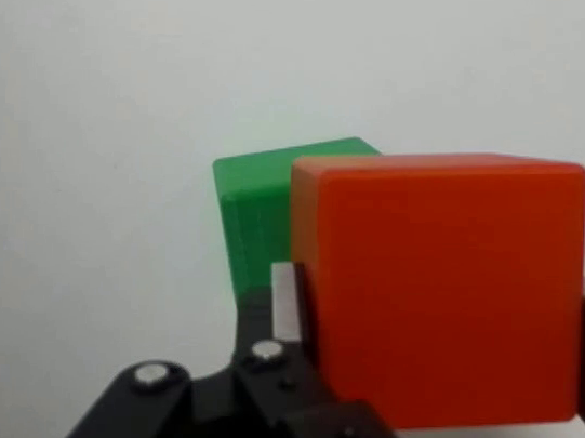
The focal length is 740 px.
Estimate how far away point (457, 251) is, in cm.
14.2
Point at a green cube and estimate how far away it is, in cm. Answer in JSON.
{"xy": [250, 175], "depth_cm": 20.7}
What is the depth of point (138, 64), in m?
0.23
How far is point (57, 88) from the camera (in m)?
0.23
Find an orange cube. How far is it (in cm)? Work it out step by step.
Position in the image: (438, 237)
Opposite edges: (309, 291), (581, 291)
Span in pixels = 581 - 309 = 272 px
Actual span ≈ 5.3 cm
Distance from the camera = focal length · actual span / span in pixels = 740 · 5.3 / 272 = 14.4 cm
